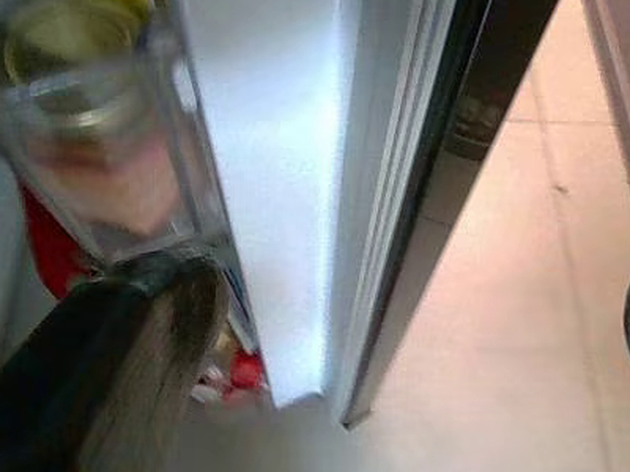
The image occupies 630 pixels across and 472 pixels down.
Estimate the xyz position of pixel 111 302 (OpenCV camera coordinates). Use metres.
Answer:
(-0.023, 0.008, 0.075)

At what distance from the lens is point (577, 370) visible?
0.829 metres

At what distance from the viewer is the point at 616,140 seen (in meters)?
0.991

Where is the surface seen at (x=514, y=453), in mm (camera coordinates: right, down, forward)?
(253, 278, 788)

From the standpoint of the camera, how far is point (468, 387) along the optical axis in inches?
32.43

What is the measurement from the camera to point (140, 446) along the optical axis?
0.076 meters

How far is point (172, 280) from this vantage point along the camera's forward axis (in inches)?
3.36

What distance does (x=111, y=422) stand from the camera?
67mm

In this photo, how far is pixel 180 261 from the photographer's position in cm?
9.3

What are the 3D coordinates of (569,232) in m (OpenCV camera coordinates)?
(0.378, -0.006, 0.915)

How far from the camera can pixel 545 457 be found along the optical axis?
78.5 cm

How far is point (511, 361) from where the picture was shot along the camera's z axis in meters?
0.837
